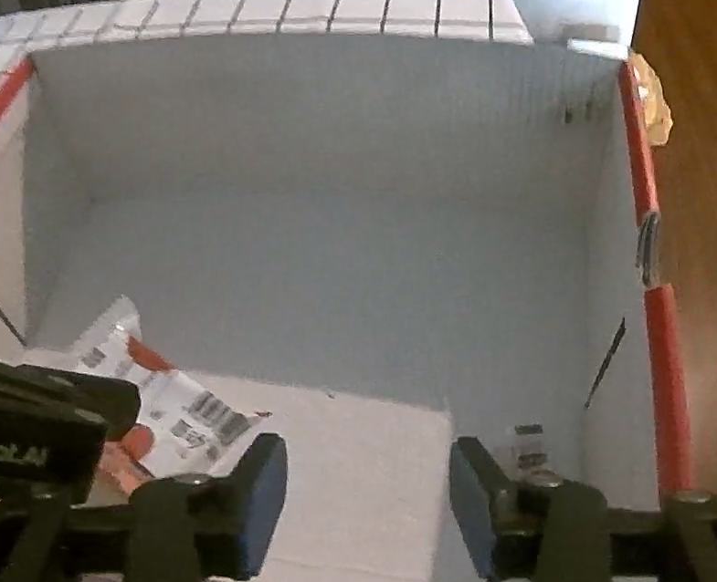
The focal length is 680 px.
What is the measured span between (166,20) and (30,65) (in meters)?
0.226

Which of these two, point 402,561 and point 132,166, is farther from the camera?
point 132,166

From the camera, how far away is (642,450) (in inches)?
6.81

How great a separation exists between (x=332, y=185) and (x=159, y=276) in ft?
0.325

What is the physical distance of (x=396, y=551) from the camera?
246mm

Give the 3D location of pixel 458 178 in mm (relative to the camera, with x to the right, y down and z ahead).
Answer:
(47, -53, 316)

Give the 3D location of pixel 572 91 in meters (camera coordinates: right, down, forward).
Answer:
(0.089, -0.083, 0.266)

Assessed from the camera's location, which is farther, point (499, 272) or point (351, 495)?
point (499, 272)

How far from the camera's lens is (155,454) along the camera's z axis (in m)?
0.245

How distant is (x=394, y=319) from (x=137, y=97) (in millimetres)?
163

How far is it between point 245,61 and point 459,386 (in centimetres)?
17.0

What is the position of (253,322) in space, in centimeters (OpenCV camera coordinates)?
(-4.9, 1.5, 31.6)

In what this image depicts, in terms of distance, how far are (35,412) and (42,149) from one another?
0.236m

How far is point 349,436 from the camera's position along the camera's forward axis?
278 mm

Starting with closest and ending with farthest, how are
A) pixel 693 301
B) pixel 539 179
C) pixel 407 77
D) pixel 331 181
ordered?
pixel 407 77 → pixel 539 179 → pixel 331 181 → pixel 693 301

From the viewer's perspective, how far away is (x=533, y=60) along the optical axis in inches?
10.25

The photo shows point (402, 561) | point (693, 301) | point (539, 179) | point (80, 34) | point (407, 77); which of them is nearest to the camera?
point (402, 561)

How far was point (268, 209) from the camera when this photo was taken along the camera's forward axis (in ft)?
1.158

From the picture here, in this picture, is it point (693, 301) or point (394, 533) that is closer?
point (394, 533)

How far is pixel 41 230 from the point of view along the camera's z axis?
0.324 meters

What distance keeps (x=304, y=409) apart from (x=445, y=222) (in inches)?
4.68

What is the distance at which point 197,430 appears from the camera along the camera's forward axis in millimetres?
253

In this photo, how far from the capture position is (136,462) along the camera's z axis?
244 mm
